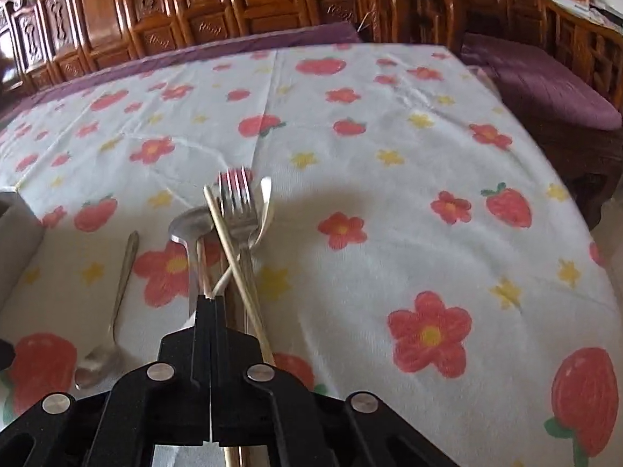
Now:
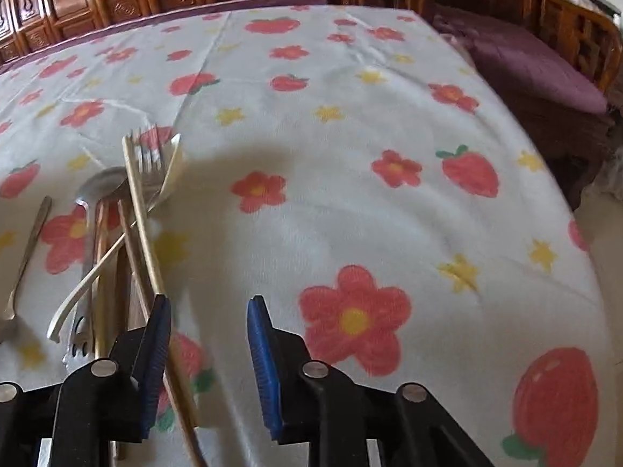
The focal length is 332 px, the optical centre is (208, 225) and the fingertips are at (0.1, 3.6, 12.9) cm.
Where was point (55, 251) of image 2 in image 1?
[153, 285]
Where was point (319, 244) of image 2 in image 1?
[398, 275]
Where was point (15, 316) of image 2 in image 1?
[117, 347]
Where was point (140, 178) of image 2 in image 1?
[226, 217]
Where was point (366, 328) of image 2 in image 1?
[440, 341]
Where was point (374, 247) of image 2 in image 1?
[441, 275]
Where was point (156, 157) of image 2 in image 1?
[246, 199]
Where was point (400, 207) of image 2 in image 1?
[457, 241]
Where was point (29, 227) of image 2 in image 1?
[119, 260]
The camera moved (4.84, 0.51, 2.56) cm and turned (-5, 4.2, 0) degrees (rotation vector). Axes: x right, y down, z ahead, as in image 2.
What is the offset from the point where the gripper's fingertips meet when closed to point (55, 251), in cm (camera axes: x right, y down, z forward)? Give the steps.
Match in image 1: (153, 285)
Lens distortion: too large to triangulate
Estimated depth: about 21.1 cm
Right of the camera: about -10.6 cm
Down from the camera: about 1.8 cm
From the fingertips = (right, down, depth) - fingertips = (-10.6, 1.8, 21.1) - (0.1, 3.6, 12.9) = (-10.7, -1.8, 8.2) cm
Between the fingers? no
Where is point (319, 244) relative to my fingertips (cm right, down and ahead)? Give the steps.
Match in image 1: (398, 275)
Lens distortion: too large to triangulate
Estimated depth: about 17.2 cm
Right of the camera: about 5.9 cm
Down from the camera: about 1.0 cm
From the fingertips = (right, down, depth) - fingertips = (5.9, 1.0, 17.2) - (0.1, 3.6, 12.9) = (5.8, -2.6, 4.3) cm
Between the fingers? no
